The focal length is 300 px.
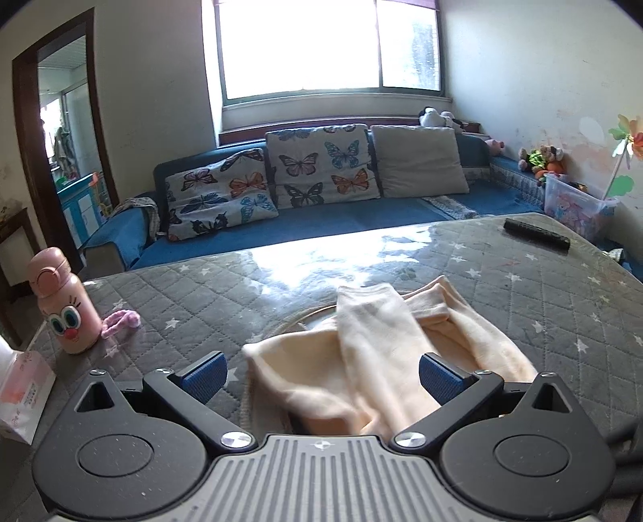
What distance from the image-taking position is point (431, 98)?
2.293 metres

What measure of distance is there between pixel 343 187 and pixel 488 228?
3.939ft

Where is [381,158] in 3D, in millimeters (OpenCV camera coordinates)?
(349, -761, 1702)

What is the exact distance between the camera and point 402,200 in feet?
5.501

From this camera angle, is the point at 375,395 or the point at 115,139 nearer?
the point at 375,395

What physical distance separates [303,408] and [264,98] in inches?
100.51

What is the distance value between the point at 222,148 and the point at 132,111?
70.0cm

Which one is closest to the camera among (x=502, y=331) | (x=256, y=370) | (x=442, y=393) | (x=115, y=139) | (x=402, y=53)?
(x=442, y=393)

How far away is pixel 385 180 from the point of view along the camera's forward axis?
173.5 cm

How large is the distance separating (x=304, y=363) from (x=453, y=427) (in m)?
0.243

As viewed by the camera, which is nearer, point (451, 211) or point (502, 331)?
point (502, 331)

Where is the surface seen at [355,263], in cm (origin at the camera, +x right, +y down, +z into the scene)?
(5.0, -3.1, 48.1)

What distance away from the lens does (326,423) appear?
22.6cm

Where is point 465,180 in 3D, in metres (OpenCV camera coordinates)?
(0.929, -0.667, 1.727)

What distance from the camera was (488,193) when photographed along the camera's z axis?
1697 millimetres

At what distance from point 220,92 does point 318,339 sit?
2.454 m

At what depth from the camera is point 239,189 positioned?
1.563 meters

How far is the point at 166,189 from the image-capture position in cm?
152.2

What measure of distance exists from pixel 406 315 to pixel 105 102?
2.173 meters

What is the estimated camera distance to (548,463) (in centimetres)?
4.2

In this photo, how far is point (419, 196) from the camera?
1713mm

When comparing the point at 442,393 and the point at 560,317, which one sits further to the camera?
the point at 560,317

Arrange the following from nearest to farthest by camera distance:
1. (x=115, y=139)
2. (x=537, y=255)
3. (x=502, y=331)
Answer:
(x=502, y=331)
(x=537, y=255)
(x=115, y=139)
